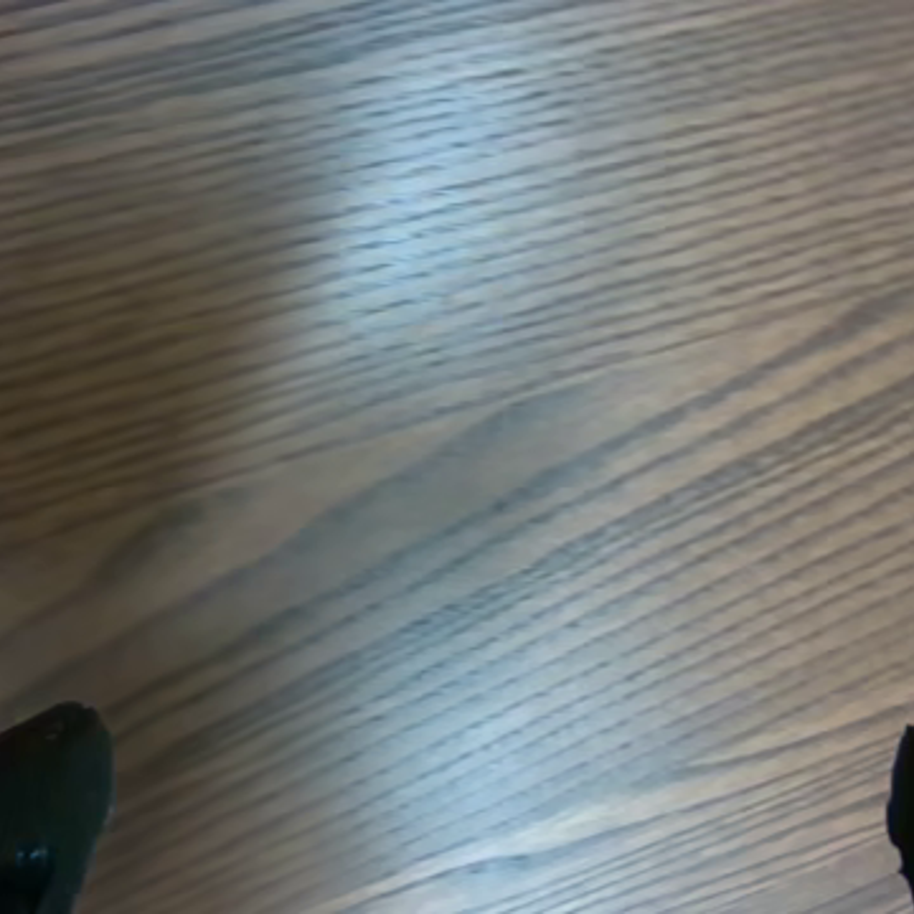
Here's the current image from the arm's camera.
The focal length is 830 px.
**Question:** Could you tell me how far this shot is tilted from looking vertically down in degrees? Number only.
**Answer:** 18

